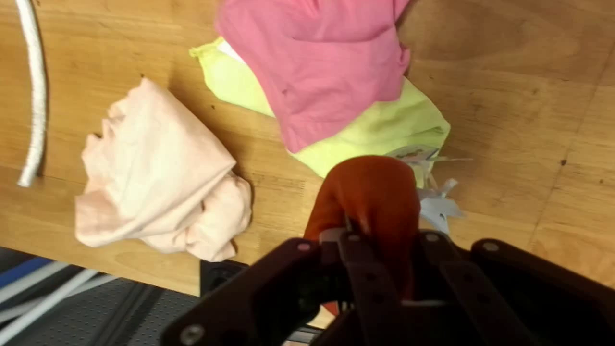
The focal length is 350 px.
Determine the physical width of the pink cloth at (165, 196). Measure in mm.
199
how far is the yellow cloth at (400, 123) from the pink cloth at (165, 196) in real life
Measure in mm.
248
